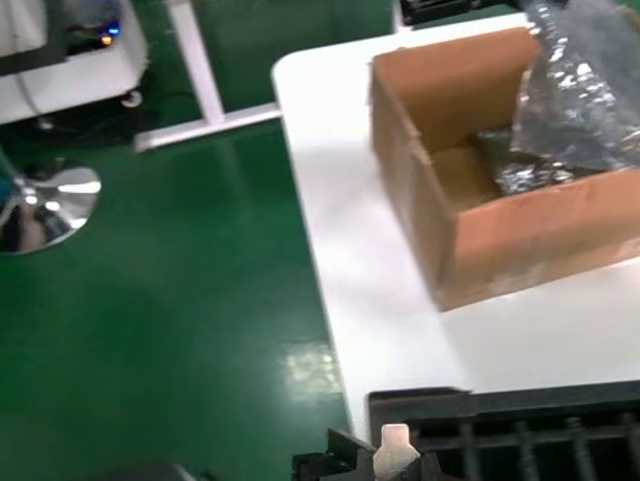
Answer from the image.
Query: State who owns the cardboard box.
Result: Can't tell from the photo.
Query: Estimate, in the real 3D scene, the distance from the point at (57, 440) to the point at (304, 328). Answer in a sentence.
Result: I get 0.61m.
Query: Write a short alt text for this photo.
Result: An open cardboard box with plastic packaging sits on a white table above a shiny green floor.
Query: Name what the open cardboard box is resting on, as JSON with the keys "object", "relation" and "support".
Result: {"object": "cardboard box", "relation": "on", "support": "white table"}
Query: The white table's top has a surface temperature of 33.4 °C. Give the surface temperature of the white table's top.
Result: 33.4 °C
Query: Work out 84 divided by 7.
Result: 12
